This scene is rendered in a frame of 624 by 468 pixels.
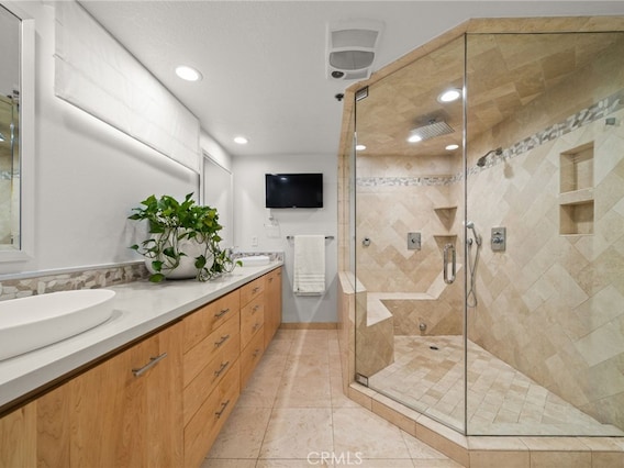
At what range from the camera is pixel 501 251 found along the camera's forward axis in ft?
6.29

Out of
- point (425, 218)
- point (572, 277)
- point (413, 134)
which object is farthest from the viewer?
point (425, 218)

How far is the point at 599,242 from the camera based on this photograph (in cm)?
129

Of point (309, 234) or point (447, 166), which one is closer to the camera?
point (447, 166)

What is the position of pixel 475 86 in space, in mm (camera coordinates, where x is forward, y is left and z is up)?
(1554, -1103, 993)

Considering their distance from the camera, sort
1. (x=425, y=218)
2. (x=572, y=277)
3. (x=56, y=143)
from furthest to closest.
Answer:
1. (x=425, y=218)
2. (x=572, y=277)
3. (x=56, y=143)

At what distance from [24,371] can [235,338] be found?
1050 mm

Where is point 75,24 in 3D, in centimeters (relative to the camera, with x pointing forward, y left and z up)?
(113, 104, 93)

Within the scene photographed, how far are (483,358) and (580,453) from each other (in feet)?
2.79

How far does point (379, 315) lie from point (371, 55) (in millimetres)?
1820

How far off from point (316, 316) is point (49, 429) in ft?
8.53

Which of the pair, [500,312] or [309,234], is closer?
[500,312]

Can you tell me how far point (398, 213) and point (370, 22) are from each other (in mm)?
1884

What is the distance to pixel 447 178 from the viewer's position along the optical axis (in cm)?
249

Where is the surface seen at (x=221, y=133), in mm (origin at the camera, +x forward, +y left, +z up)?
(2442, 881, 996)

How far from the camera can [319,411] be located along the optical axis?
4.99ft

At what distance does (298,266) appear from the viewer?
9.55ft

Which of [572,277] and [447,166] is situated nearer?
[572,277]

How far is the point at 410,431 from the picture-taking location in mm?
1318

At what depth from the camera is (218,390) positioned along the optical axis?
3.95 ft

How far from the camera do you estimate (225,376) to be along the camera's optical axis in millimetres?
1293

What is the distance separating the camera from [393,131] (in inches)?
87.9

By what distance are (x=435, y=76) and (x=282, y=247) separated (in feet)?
7.41
